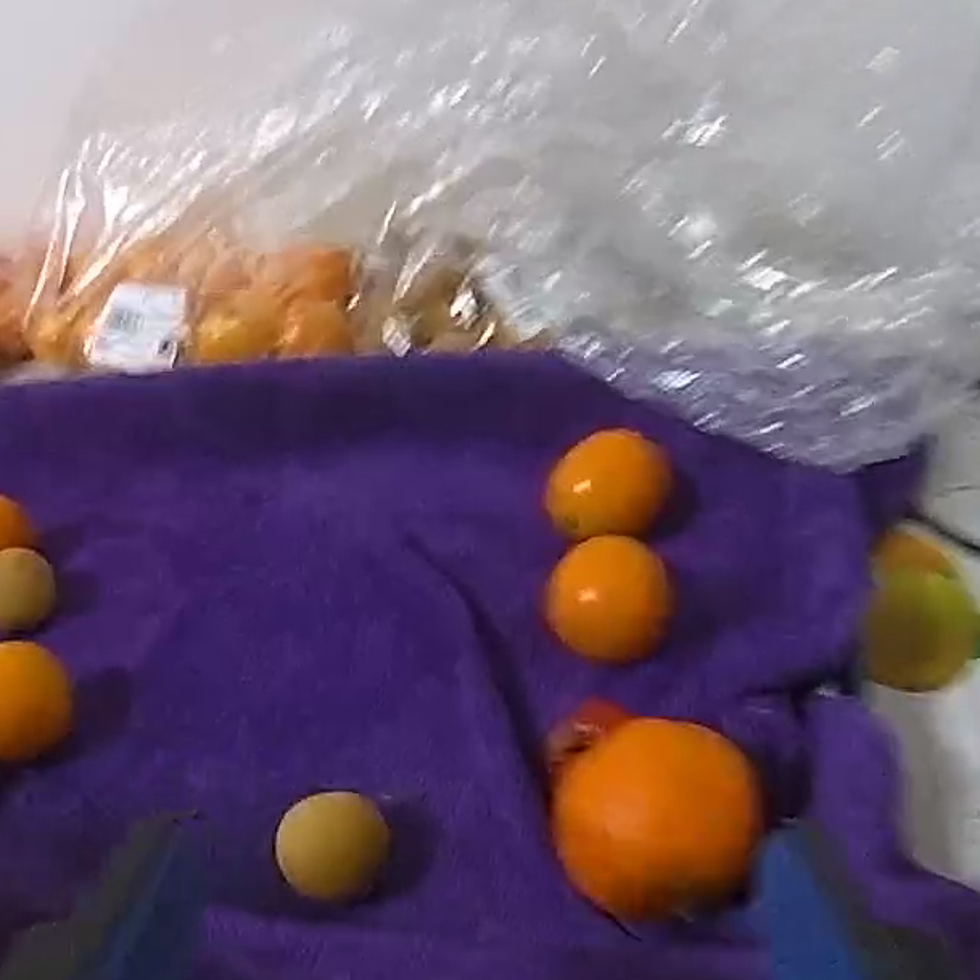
estimated width of the large orange seen at x=654, y=813 (millimeters): 42
width of the small yellow-green fruit seen at x=332, y=842 (millimeters): 25
the small yellow-green fruit seen at x=332, y=842 depth estimate (millimeters): 211
